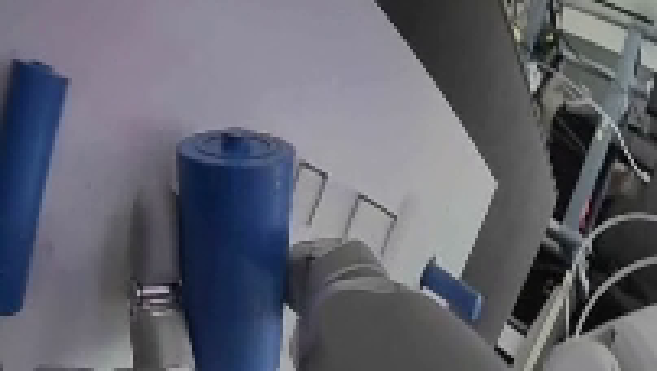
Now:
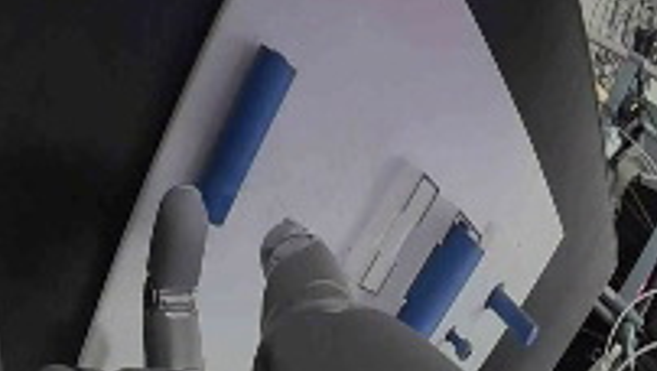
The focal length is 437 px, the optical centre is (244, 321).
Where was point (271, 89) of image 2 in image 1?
[38, 114]
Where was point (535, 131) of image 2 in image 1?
[444, 78]
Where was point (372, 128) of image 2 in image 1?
[219, 122]
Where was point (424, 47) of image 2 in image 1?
[274, 1]
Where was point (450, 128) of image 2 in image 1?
[332, 96]
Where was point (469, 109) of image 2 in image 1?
[354, 67]
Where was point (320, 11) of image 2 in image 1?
out of view
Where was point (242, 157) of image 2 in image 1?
[14, 216]
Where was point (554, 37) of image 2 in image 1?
out of view
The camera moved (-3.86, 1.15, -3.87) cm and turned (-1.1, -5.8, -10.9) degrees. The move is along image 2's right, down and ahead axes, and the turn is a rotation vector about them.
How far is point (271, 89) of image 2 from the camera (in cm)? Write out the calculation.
Match in image 1: (38, 114)
Lens distortion: too large to triangulate
Depth: about 12.8 cm
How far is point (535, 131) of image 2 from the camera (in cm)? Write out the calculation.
Match in image 1: (444, 78)
Lens distortion: too large to triangulate
Depth: about 24.7 cm
